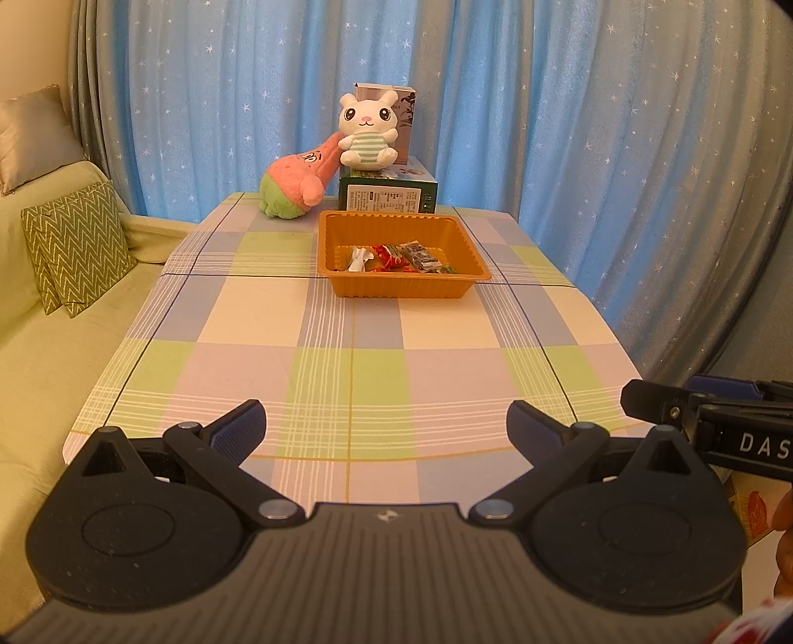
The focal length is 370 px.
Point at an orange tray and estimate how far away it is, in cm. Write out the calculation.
Pixel: (403, 288)
Endpoints: (317, 253), (481, 257)
Size in the image = sqrt((481 - 317)^2 + (257 - 253)^2) = 164 px
Actual size ≈ 27.4 cm
Depth = focal length * actual size / size in the image = 370 * 27.4 / 164 = 61.8 cm
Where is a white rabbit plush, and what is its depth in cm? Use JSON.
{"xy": [366, 130], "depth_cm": 69.3}
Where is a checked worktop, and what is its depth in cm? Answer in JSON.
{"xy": [347, 357], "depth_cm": 48.5}
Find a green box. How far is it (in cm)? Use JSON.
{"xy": [387, 196], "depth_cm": 73.6}
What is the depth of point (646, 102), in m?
0.743
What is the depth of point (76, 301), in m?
0.917
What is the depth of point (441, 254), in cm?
72.2
